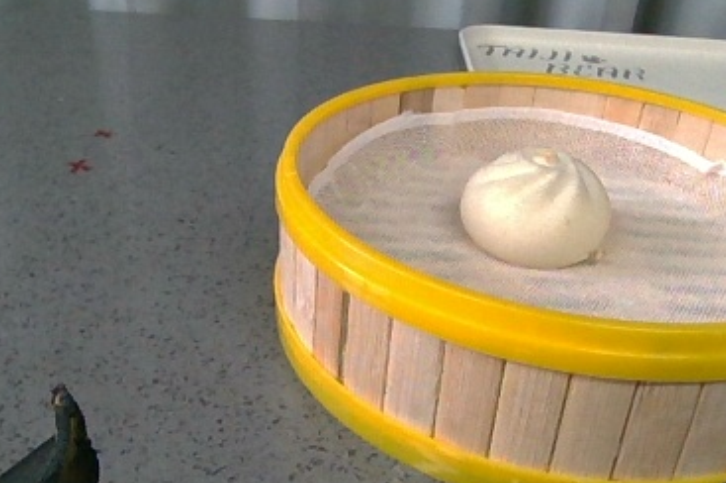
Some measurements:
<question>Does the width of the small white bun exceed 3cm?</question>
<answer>Yes.</answer>
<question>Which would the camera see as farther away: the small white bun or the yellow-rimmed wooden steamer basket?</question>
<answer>The small white bun.</answer>
